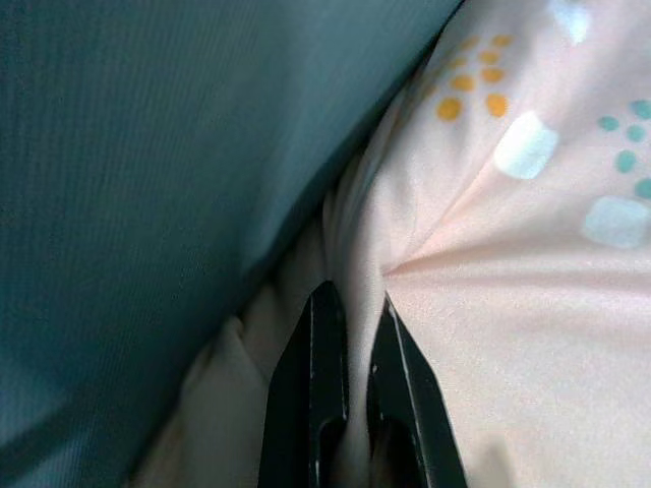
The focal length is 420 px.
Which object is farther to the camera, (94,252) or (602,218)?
(602,218)

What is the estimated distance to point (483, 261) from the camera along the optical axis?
0.115 meters

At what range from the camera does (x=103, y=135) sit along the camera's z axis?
0.227 feet

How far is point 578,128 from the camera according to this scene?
0.125 meters

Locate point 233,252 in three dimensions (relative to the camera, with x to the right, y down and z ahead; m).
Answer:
(-0.025, 0.003, 0.112)

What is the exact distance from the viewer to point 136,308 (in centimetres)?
9.7

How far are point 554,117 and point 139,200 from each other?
0.383 ft

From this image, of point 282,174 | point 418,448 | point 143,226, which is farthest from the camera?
point 282,174

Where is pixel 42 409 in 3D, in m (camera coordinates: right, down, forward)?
(-0.065, 0.038, 0.093)

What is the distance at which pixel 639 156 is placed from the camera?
12.6cm

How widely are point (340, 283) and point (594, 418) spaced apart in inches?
3.23

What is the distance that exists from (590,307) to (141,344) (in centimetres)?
12.4

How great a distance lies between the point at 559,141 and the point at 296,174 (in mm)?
81

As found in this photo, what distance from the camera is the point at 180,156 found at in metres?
0.082

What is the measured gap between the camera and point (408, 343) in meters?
0.081

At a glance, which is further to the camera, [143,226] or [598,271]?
[598,271]

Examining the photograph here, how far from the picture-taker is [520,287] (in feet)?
0.379

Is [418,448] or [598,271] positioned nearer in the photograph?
[418,448]

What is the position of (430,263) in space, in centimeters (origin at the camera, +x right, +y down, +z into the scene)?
(2.9, 0.6, 11.6)

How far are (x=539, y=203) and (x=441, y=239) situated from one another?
1.28 inches

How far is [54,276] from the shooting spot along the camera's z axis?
7.7 centimetres

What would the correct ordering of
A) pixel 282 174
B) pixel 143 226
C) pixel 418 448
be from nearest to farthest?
pixel 418 448 < pixel 143 226 < pixel 282 174

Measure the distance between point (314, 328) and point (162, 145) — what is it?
46mm
